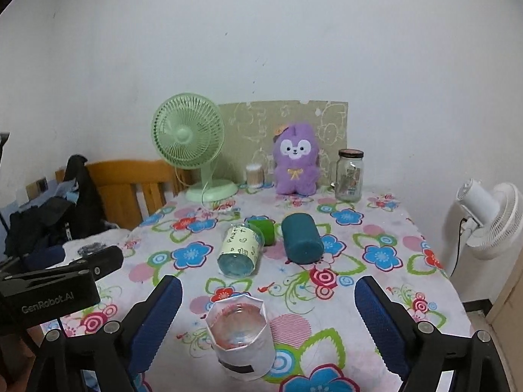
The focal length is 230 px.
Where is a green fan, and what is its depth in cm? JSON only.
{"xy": [188, 128], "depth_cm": 56.1}
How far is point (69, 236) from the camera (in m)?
0.746
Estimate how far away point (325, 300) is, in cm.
32.2
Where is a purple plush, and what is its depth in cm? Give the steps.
Position in the image: (295, 147)
Endpoints: (274, 160), (317, 158)
Size in the image = √((317 − 274)² + (160 − 158)²) = 43 px
Physical size ≈ 13.0 cm
Distance from the camera = focal length × physical size ÷ size in the image = 230 × 13.0 ÷ 43 = 69.5 cm
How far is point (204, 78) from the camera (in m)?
0.688
